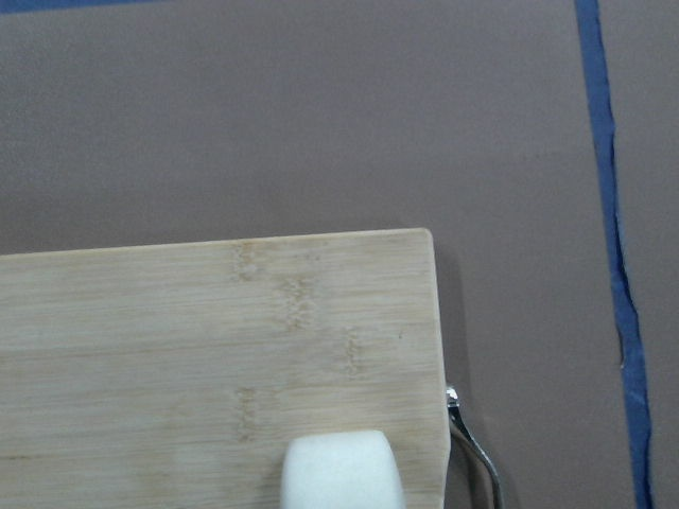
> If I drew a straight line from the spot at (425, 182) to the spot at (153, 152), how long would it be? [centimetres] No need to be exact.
11 centimetres
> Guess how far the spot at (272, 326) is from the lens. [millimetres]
180 millimetres
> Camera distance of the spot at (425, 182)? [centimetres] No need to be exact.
20 centimetres
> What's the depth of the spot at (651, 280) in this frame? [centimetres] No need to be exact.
20 centimetres
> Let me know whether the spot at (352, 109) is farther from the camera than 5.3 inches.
yep
